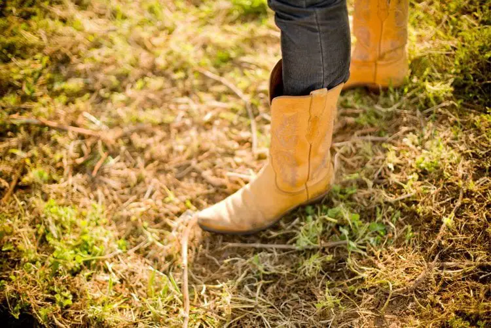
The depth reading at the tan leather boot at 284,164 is 33.3 in.
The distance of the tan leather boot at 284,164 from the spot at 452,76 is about 16.2 in.
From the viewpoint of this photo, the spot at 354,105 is 40.9 in away.
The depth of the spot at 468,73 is 38.5 in.
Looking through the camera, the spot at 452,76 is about 39.2 in away.
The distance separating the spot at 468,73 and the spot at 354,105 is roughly 8.8 in.
